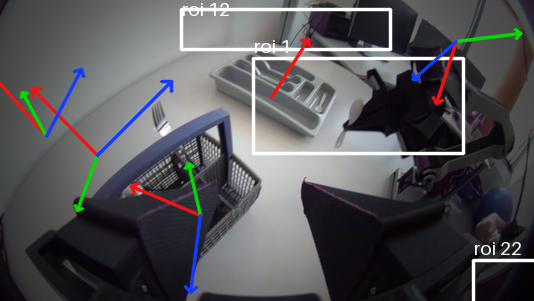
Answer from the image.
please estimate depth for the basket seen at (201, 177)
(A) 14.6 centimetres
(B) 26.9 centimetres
B

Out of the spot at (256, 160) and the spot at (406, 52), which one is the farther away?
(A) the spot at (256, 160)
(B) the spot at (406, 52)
B

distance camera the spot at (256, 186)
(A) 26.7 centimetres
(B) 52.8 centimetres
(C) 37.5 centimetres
A

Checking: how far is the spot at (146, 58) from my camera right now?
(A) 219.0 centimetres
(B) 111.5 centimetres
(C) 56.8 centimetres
C

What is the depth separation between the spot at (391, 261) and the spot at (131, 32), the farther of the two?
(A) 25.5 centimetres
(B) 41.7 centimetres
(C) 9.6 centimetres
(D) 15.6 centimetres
B

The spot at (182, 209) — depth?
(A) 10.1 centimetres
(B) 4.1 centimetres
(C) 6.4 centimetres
C

